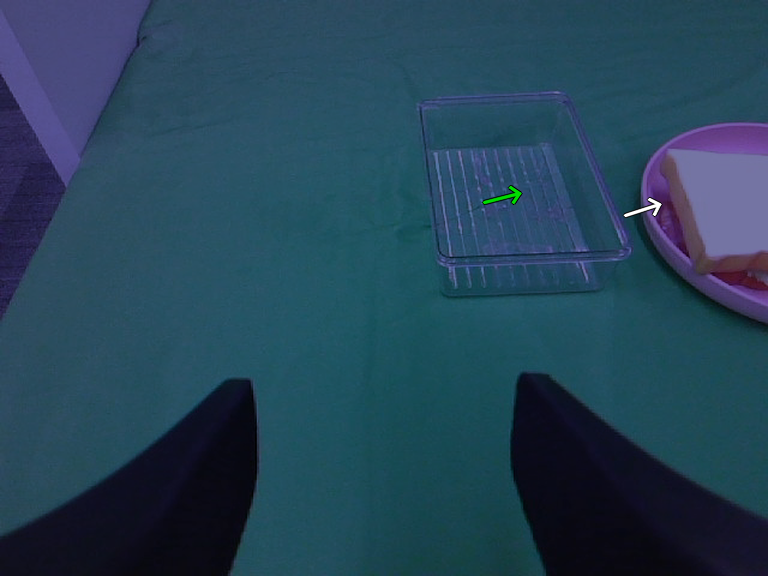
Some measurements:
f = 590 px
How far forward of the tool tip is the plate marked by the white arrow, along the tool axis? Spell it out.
Thirty-six centimetres.
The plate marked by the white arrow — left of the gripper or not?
No.
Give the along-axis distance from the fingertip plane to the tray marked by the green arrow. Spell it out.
Thirty-nine centimetres.
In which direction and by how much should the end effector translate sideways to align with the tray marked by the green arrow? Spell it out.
Twelve centimetres to the right.
